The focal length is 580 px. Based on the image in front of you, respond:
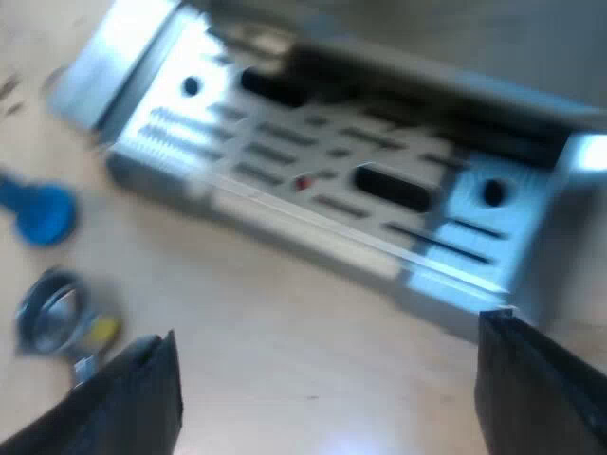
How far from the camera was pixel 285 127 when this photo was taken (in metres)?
0.385

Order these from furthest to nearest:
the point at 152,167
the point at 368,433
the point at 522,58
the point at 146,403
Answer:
the point at 152,167, the point at 368,433, the point at 522,58, the point at 146,403

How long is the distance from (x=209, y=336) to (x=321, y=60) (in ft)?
0.680

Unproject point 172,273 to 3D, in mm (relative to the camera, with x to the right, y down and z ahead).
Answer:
(-104, 26, 431)

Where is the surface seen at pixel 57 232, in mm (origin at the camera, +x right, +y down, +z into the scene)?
(-194, -4, 446)

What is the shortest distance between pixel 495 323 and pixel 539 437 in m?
0.023

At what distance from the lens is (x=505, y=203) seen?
0.332 metres

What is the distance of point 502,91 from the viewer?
317 millimetres

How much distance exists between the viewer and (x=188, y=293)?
42.3cm

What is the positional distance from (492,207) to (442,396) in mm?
122

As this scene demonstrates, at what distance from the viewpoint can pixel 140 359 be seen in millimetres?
96

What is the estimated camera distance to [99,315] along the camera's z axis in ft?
1.295

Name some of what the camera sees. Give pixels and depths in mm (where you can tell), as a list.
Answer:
- round metal ring (52, 308)
- blue tamper (38, 210): 437 mm

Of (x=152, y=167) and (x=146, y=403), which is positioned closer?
(x=146, y=403)

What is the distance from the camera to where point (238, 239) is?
0.428m

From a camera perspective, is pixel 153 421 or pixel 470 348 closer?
pixel 153 421

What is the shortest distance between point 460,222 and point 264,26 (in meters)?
0.198

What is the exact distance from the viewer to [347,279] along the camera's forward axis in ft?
1.302
